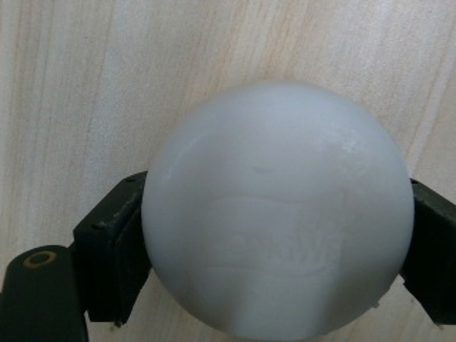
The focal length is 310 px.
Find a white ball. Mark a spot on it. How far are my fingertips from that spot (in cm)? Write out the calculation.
Where the fingertips would meet: at (265, 191), depth ≈ 11.4 cm
White ball: at (278, 197), depth ≈ 6.5 cm
Ahead = object depth - fingertip depth = 6.5 - 11.4 = -4.9 cm
Right of the fingertips ≈ -0.1 cm
Down from the fingertips ≈ -0.2 cm
Total distance = sqrt(ahead^2 + right^2 + down^2) = sqrt((-4.9)^2 + (-0.1)^2 + (-0.2)^2) = 4.9 cm
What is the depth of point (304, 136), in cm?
6.4
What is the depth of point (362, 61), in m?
0.097
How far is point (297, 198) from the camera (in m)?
0.065
